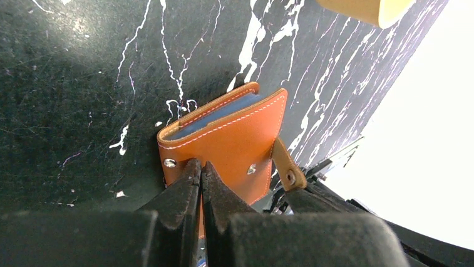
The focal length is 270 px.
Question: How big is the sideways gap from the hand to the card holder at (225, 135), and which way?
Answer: 1.4 cm right.

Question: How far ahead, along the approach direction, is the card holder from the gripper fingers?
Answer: 0.8 cm.

